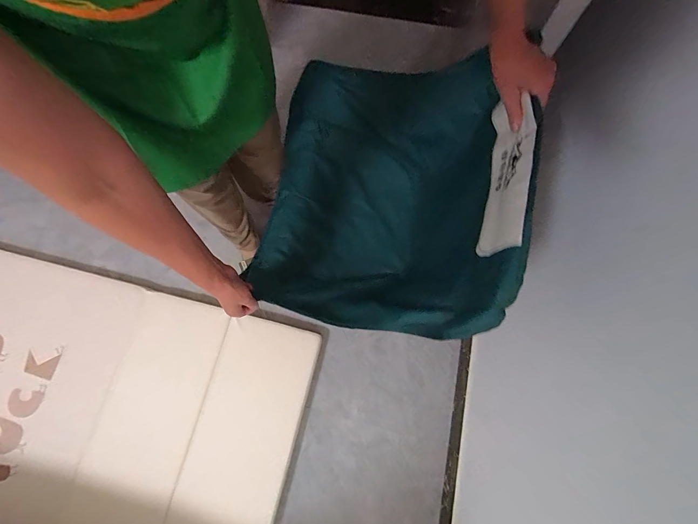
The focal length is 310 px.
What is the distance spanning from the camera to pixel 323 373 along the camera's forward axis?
3.217 ft

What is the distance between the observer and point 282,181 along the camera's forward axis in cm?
79.8

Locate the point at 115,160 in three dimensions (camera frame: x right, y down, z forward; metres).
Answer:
(-0.242, -0.106, 0.318)

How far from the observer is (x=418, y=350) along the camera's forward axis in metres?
0.97

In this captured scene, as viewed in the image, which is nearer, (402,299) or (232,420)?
(402,299)

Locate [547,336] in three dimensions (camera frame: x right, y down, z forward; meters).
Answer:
(0.481, 0.182, 0.744)

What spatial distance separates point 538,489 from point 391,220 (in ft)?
2.63

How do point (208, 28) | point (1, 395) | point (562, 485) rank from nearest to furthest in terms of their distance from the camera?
1. point (208, 28)
2. point (562, 485)
3. point (1, 395)

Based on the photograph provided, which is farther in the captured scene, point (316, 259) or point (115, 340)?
point (115, 340)

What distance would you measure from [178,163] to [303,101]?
0.35 metres

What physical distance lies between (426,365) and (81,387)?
104.4 centimetres

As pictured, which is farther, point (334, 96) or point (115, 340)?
point (115, 340)

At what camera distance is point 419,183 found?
29.03 inches

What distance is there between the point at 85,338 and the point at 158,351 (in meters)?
0.24

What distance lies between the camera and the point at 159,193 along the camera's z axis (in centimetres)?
38.5

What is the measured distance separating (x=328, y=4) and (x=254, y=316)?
133.9 centimetres

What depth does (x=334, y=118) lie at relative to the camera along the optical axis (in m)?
0.77

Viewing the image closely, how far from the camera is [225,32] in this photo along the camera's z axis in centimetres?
48.4

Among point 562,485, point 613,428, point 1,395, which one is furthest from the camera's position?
point 1,395

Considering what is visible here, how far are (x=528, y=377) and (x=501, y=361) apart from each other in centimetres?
7.8

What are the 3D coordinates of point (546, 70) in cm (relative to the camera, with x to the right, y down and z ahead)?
(26.8, -26.0, 41.7)

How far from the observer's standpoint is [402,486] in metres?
0.89

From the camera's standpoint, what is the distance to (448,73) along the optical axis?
62.9 centimetres
